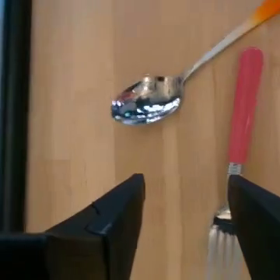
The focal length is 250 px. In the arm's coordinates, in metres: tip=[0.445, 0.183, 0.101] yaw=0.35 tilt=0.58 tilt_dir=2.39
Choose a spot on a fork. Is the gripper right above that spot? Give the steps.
Fork: at (243, 101)
Going straight down, the gripper lands at: (212, 185)
Gap right in the picture ≈ 0.028 m
Gap up in the picture ≈ 0.065 m
Picture right, in the arm's axes = (cos(yaw), sin(yaw)) = (cos(0.35), sin(0.35)) = (0.939, 0.343)
Picture up, in the arm's axes = (-sin(yaw), cos(yaw)) = (-0.343, 0.939)
Move = gap right × picture right + gap up × picture up = 0.028 × (0.939, 0.343) + 0.065 × (-0.343, 0.939) = (0.004, 0.071) m
New position = tip + move = (0.445, 0.183) + (0.004, 0.071) = (0.449, 0.254) m
Length of the move = √(0.004² + 0.071²) = 0.071 m
Lined up (within 0.02 m)? 0.071 ≥ 0.02, so no
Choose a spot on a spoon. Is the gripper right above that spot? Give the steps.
Spoon: at (145, 101)
Going straight down, the gripper lands at: (212, 185)
Gap right in the picture ≈ -0.051 m
Gap up in the picture ≈ 0.071 m
Picture right, in the arm's axes = (cos(yaw), sin(yaw)) = (cos(0.35), sin(0.35)) = (0.939, 0.343)
Picture up, in the arm's axes = (-sin(yaw), cos(yaw)) = (-0.343, 0.939)
Move = gap right × picture right + gap up × picture up = -0.051 × (0.939, 0.343) + 0.071 × (-0.343, 0.939) = (-0.072, 0.049) m
New position = tip + move = (0.445, 0.183) + (-0.072, 0.049) = (0.373, 0.232) m
Length of the move = √((-0.072)² + 0.049²) = 0.087 m
Lined up (within 0.02 m)? 0.087 ≥ 0.02, so no
